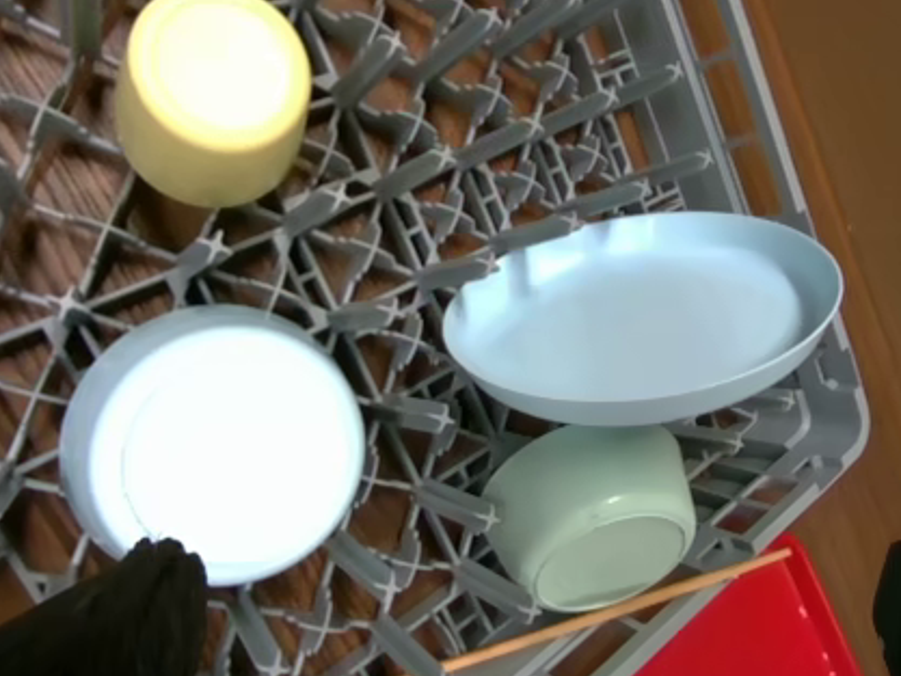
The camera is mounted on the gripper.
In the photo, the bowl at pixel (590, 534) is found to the right of the gripper.
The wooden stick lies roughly 0.316 m from the fingertips.
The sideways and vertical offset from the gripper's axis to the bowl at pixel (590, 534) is 0.022 m right and 0.158 m down.
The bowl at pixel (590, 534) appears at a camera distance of 0.328 m.
